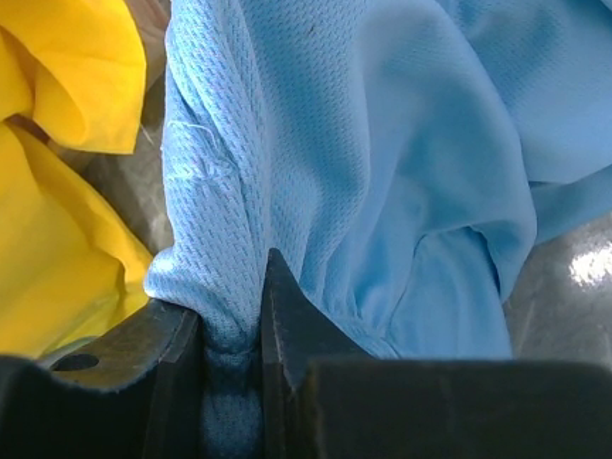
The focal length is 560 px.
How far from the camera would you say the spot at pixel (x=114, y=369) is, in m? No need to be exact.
About 0.07 meters from the camera.

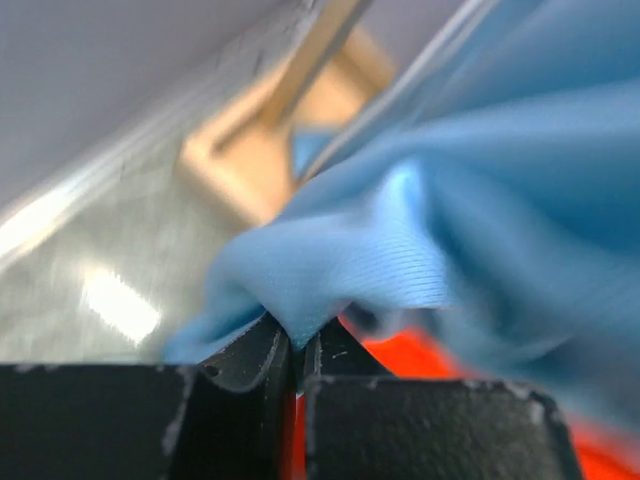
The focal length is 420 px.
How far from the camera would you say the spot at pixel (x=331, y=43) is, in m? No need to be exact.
About 0.30 meters from the camera.

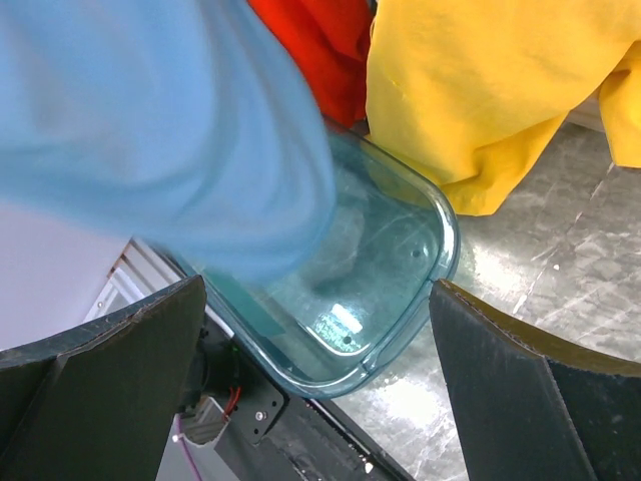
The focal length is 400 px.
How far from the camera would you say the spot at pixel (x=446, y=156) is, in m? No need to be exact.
About 0.36 meters from the camera.

